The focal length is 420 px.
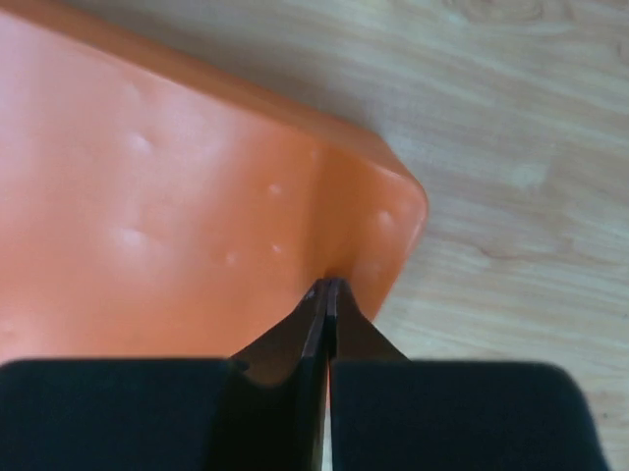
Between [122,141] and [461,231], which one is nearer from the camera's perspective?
[122,141]

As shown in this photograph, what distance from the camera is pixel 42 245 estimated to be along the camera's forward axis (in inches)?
5.73

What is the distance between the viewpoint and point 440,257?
0.220m

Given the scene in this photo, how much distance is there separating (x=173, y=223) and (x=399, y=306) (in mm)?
137

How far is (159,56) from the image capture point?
0.148m

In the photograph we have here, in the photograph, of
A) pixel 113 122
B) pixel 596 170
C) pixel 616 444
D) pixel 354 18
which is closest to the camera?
pixel 113 122

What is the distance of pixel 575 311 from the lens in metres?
0.235

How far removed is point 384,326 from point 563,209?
0.375ft

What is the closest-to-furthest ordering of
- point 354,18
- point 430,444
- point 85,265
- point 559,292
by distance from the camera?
1. point 430,444
2. point 85,265
3. point 354,18
4. point 559,292

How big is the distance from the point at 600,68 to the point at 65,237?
0.229m

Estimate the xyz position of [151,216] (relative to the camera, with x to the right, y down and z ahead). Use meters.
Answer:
(-0.052, -0.006, 0.140)

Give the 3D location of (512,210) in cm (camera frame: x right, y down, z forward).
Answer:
(10.2, -1.3, 20.9)

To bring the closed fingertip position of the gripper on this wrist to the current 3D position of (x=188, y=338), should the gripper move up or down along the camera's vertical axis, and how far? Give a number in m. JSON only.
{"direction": "down", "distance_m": 0.019}

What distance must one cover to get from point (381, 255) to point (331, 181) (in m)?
0.032

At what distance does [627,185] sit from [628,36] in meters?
0.073

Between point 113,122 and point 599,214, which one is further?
point 599,214

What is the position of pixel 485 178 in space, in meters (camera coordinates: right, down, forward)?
(0.084, -0.028, 0.202)

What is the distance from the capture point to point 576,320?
0.781 feet

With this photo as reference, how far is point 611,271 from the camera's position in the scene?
225 mm

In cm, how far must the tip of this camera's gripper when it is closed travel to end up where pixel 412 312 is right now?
10.1

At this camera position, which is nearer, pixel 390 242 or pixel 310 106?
pixel 390 242

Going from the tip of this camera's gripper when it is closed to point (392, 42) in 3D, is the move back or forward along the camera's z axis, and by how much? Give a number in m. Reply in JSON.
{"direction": "forward", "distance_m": 0.028}

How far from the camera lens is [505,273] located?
224mm

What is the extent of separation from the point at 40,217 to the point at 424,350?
19.8 centimetres

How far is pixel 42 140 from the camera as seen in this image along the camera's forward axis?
131 mm

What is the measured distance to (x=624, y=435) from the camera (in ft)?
0.914

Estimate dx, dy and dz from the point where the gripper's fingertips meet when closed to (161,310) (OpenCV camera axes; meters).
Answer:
(-0.060, 0.008, 0.006)
